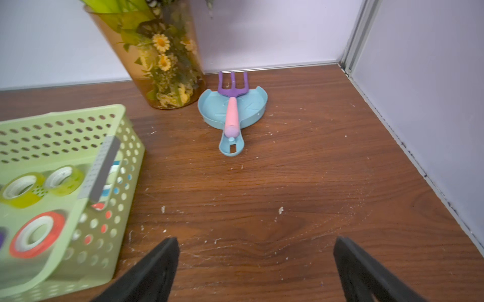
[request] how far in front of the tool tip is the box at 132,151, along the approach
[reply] 167 millimeters along the approach axis.
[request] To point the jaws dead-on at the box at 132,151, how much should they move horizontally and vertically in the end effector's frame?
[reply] It's 178 millimeters to the left and 26 millimeters down.
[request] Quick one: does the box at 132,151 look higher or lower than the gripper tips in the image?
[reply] In the image, the box at 132,151 appears higher than the gripper tips.
